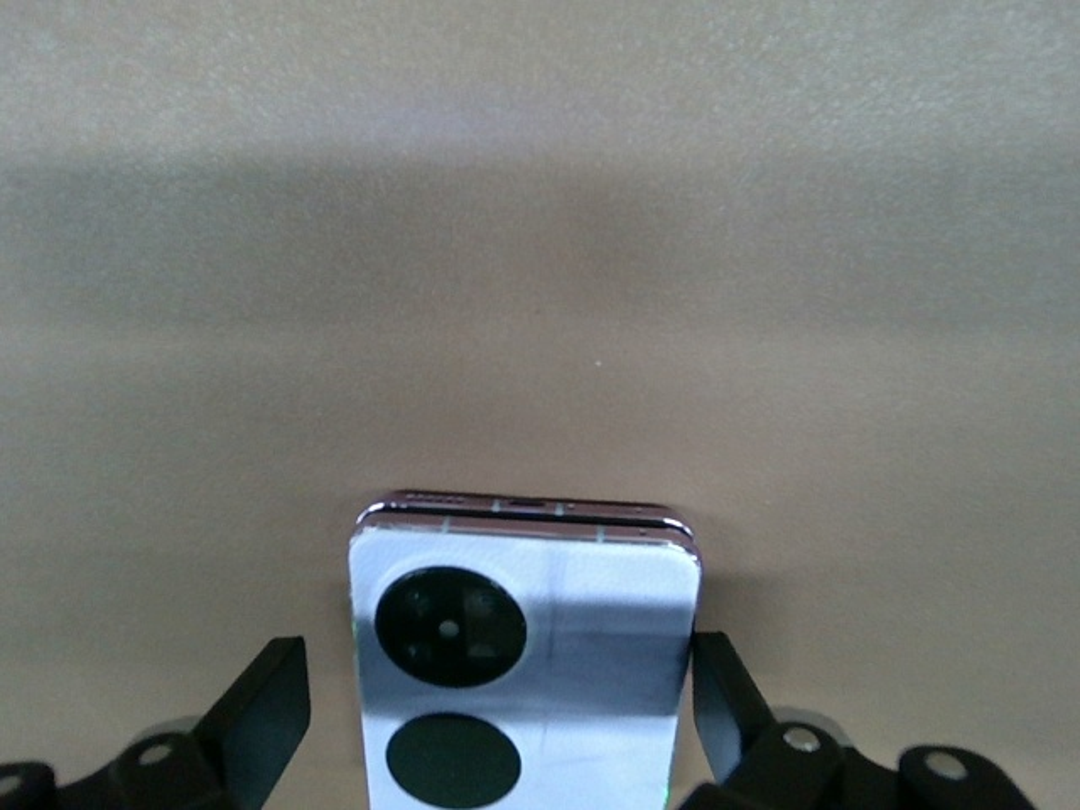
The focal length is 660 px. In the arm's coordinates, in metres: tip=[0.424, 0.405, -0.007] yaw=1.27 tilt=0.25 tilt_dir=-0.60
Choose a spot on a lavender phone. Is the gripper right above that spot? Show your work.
Lavender phone: pixel (525, 677)
Going straight down, the gripper lands at: (501, 645)
Offset right in the image ≈ 0.008 m
Offset up in the image ≈ 0.008 m (measured in the arm's xy plane; from this camera angle, the point appears below the landing spot)
Image right, in the arm's axes = (cos(yaw), sin(yaw)) = (cos(1.27), sin(1.27)) = (0.296, 0.955)
Image up, in the arm's axes = (-sin(yaw), cos(yaw)) = (-0.955, 0.296)
Move = offset right × image right + offset up × image up = 0.008 × (0.296, 0.955) + 0.008 × (-0.955, 0.296) = (-0.005, 0.010) m
Goal = tip + move = (0.424, 0.405) + (-0.005, 0.010) = (0.419, 0.415) m
Distance to move = √((-0.005)² + 0.010²) = 0.011 m
Lined up (within 0.02 m)? 0.011 < 0.02, so yes
